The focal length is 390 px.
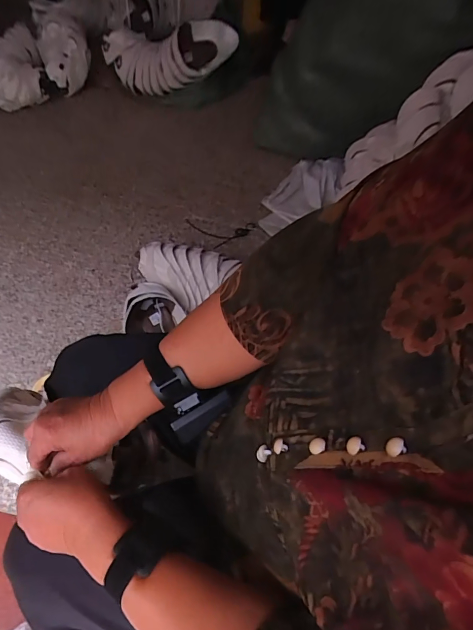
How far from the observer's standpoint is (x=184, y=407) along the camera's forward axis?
38.0 centimetres

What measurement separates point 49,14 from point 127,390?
1689 millimetres

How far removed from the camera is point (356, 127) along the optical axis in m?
1.17

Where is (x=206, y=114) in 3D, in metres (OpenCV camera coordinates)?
(-0.121, -0.608, 1.366)

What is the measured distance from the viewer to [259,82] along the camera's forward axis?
136.2 centimetres

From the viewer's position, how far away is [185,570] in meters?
0.26

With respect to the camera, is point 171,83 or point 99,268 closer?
point 99,268

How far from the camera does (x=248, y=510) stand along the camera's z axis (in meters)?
0.32

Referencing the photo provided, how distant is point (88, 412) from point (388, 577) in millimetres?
276

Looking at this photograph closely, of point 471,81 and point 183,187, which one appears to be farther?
point 183,187

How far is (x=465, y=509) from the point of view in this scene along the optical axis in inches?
6.58

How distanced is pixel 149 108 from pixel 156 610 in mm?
1439

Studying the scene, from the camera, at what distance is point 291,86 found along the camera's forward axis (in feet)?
3.44

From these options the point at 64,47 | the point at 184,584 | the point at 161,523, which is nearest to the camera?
the point at 184,584

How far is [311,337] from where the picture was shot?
27.2 centimetres

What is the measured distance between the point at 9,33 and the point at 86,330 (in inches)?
50.07

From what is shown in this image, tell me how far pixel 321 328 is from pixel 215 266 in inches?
27.34

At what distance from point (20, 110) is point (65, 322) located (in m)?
0.96

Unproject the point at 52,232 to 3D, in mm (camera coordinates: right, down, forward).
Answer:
(-560, -238, 1138)

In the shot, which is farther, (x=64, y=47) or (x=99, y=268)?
(x=64, y=47)

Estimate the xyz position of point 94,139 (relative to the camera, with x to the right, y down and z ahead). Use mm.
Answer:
(-483, -557, 1331)

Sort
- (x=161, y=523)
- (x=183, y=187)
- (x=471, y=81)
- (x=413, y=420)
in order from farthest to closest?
1. (x=183, y=187)
2. (x=471, y=81)
3. (x=161, y=523)
4. (x=413, y=420)

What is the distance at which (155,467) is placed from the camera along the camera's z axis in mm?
411
